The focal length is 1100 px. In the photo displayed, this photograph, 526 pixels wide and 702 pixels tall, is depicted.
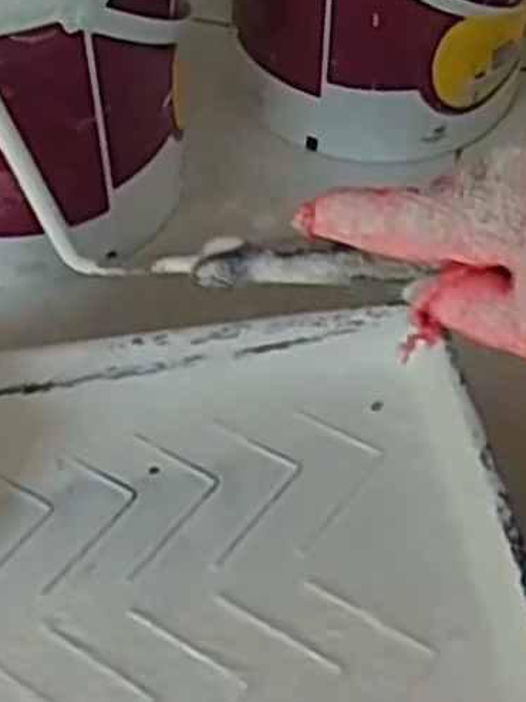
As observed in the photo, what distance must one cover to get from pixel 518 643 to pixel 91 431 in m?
0.194

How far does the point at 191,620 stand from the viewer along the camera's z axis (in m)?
0.455

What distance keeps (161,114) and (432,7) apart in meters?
0.147

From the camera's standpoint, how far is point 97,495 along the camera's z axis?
19.09 inches

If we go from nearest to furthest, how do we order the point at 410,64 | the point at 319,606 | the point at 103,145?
the point at 319,606, the point at 103,145, the point at 410,64

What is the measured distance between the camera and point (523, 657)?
0.437 metres

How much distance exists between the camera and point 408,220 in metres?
0.357

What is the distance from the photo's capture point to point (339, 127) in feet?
2.037

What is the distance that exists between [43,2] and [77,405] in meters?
0.182

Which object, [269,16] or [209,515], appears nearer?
[209,515]

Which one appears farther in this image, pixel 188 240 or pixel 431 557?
pixel 188 240

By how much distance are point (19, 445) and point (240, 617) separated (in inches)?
4.89

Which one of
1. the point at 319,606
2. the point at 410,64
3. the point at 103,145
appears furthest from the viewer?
the point at 410,64

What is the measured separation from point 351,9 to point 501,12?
0.252 feet

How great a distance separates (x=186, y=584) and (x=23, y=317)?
7.52 inches

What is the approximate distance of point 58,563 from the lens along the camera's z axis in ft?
1.543

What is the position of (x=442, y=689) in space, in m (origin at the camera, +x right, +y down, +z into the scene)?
(0.065, 0.123, 0.435)

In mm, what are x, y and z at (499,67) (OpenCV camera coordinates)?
(132, -159, 612)

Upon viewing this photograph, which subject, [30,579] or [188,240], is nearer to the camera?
[30,579]

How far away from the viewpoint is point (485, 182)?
1.130 feet

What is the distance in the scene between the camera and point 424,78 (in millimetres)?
588

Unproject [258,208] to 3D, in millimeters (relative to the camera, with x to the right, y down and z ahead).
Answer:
(-3, -79, 608)

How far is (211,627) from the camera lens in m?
0.453
